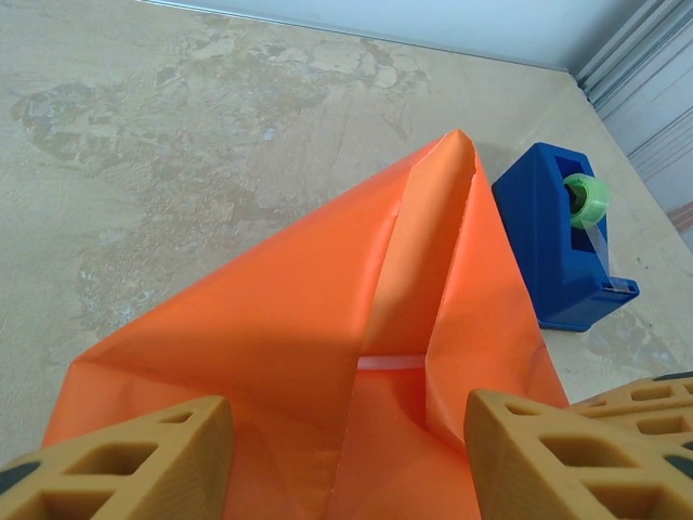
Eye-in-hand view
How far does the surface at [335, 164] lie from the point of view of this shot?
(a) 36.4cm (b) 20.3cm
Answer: (a)
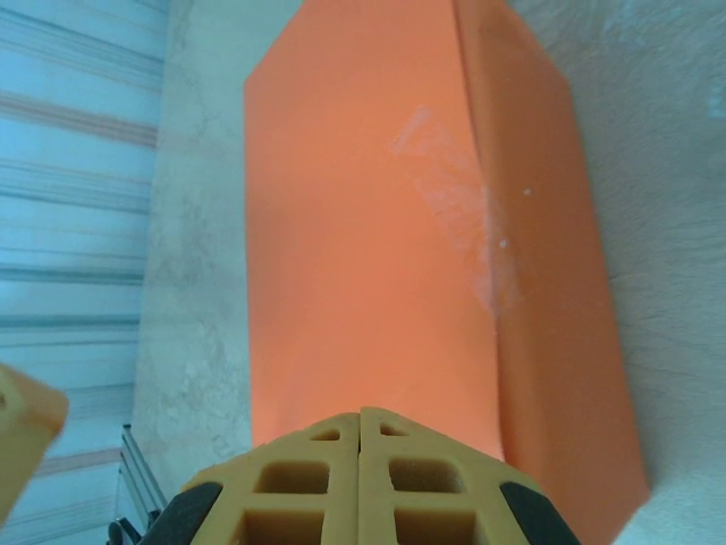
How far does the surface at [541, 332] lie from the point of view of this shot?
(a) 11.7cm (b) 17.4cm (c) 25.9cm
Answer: (a)
